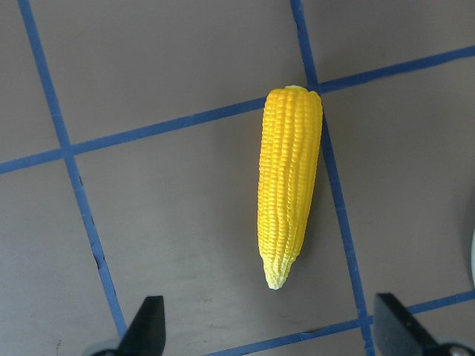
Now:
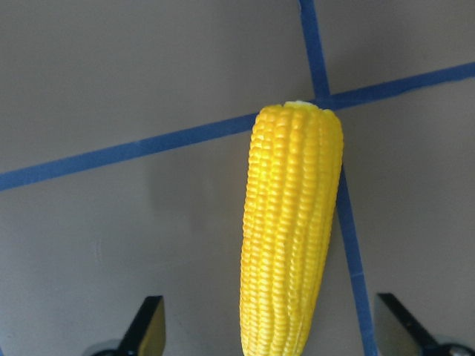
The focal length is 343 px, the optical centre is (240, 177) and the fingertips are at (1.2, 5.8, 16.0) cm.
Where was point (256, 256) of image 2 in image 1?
[266, 183]
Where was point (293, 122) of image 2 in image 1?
[288, 96]
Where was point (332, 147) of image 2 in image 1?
[313, 112]
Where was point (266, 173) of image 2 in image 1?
[272, 130]
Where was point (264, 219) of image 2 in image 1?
[271, 159]
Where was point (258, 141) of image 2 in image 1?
[267, 110]
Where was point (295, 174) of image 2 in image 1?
[289, 129]
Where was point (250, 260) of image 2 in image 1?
[263, 187]
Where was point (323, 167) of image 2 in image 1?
[307, 125]
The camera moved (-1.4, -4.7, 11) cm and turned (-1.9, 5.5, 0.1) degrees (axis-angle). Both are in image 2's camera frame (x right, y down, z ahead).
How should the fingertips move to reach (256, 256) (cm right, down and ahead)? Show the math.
In image 1: (266, 183)
Lens distortion: small
With the camera's turn undone = (266, 183) rotated by (1.9, -5.5, -0.1) degrees = (233, 172)
Disparity in y = 172 - 256 = -84 px
Pixels from centre = 172 - 177 = -5 px
Depth = (focal length * move down - pixels from centre * move ahead) / disparity = (343 * (-4.7) - (-5) * 11) / (-84) = (-1612.1 - (-55)) / (-84) = -1557.1 / (-84) = 18.5 cm
Right of the camera = (x - centre x) * depth / focal length = (256 - 240) * 18.5 / 343 = 0.9 cm
Down from the camera = (y - centre y) * depth / focal length = (256 - 177) * 18.5 / 343 = 4.3 cm
From the fingertips = (right, down, depth) - fingertips = (0.9, 4.3, 18.5) - (1.2, 5.8, 16.0) = (-0.3, -1.5, 2.5) cm
Is that point where the fingertips would close? no
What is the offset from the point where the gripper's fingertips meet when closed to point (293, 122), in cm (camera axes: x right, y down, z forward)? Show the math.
In image 1: (288, 96)
Lens distortion: small
With the camera's turn undone = (288, 96) rotated by (1.9, -5.5, -0.1) degrees = (255, 85)
Disparity in x = 255 - 293 = -38 px
Pixels from centre = 255 - 240 = 15 px
Depth = (focal length * move right - pixels from centre * move ahead) / disparity = (343 * (-1.4) - 15 * 11) / (-38) = (-480.2 - 165) / (-38) = -645.2 / (-38) = 17.0 cm
Right of the camera = (x - centre x) * depth / focal length = (293 - 240) * 17.0 / 343 = 2.6 cm
Down from the camera = (y - centre y) * depth / focal length = (122 - 177) * 17.0 / 343 = -2.7 cm
From the fingertips = (right, down, depth) - fingertips = (2.6, -2.7, 17.0) - (1.2, 5.8, 16.0) = (1.4, -8.5, 1.0) cm
Is that point where the fingertips would close? no
